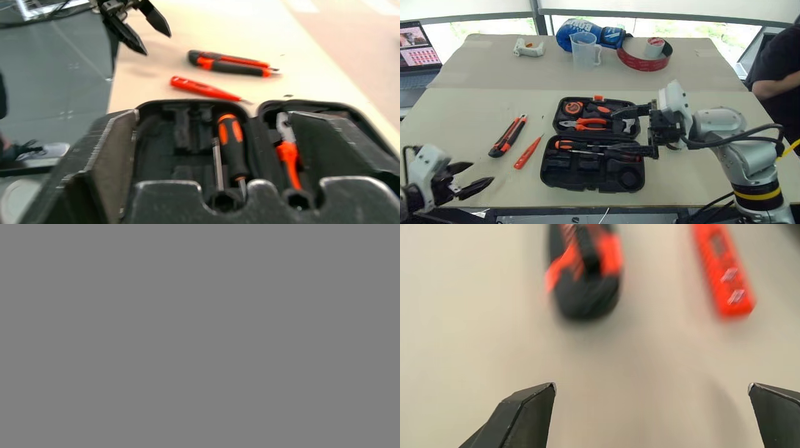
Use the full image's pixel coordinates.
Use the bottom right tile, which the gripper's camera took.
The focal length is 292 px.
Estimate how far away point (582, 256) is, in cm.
13.8
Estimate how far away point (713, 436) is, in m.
0.13
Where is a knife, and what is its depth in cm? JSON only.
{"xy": [582, 269], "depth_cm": 13.7}
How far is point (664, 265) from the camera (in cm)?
16.0
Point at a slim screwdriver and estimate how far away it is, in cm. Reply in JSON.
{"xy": [717, 263], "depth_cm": 14.9}
